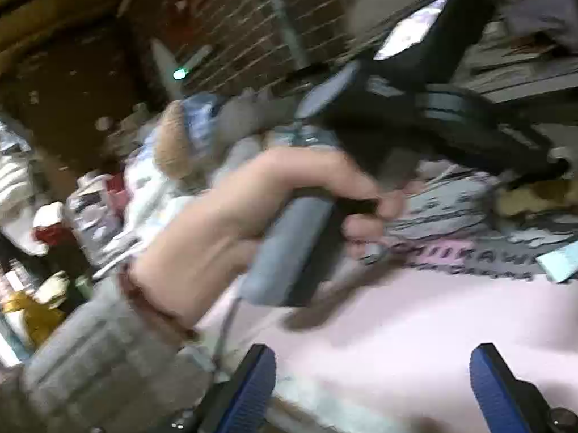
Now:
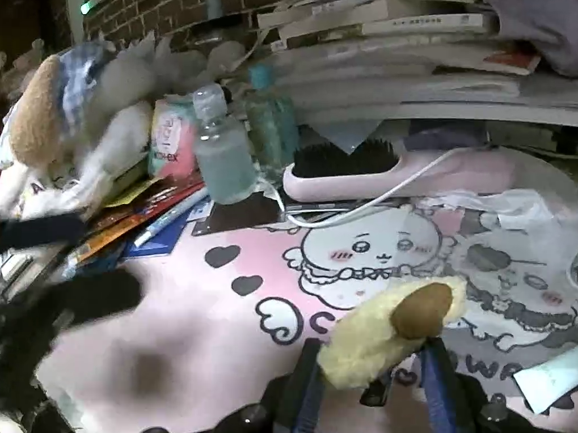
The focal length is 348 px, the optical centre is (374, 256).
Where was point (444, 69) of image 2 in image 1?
[477, 71]
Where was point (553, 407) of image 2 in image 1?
[573, 279]
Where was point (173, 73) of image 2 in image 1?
[278, 112]
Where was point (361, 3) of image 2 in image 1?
hidden
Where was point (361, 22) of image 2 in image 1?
hidden
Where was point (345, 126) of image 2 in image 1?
hidden
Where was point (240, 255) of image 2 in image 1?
hidden
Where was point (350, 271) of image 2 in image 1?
[422, 219]
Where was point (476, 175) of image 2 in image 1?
hidden
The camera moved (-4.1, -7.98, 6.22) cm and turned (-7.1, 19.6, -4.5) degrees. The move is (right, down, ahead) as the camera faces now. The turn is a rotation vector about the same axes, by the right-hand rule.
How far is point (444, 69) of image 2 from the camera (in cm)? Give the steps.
Match in image 1: (477, 71)
Lens distortion: too large to triangulate
Depth ≈ 26.3 cm
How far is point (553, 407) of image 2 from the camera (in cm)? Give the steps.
Match in image 1: (573, 279)
Lens distortion: too large to triangulate
Depth ≈ 14.5 cm
